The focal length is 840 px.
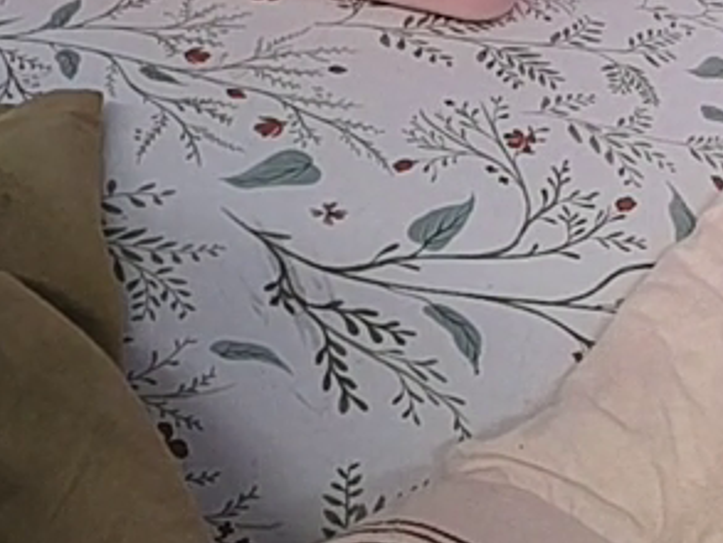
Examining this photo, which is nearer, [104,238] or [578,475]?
[578,475]

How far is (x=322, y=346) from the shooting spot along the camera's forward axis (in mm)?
249

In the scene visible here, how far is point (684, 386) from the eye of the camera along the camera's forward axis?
0.233m

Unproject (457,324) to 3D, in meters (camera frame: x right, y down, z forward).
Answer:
(0.030, 0.016, 0.260)

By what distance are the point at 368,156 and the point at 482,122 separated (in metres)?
0.052

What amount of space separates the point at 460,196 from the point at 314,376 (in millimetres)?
94

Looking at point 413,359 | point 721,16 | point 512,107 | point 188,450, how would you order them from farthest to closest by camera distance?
point 721,16, point 512,107, point 413,359, point 188,450

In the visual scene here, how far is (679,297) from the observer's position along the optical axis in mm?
260

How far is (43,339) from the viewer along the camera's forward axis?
19.2cm

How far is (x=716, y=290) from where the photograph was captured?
0.264 m

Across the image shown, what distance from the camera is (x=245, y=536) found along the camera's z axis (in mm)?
207

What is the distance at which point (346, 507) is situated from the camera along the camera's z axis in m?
0.216

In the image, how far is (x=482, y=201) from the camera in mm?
296

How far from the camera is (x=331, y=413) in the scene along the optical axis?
23.5 cm

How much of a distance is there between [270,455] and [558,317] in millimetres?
104

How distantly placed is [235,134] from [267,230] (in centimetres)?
5.0

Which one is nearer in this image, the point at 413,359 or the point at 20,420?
the point at 20,420

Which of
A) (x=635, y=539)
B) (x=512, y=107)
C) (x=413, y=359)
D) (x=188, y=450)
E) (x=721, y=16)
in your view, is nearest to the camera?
(x=635, y=539)

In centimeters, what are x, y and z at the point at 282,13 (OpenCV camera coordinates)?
(-3.3, -11.6, 36.5)

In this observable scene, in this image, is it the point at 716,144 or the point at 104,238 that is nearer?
the point at 104,238

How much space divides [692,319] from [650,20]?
0.206 metres

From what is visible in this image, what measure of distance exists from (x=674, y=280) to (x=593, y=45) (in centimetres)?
15.1

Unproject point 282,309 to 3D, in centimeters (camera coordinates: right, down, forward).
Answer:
(-2.4, 1.2, 25.7)
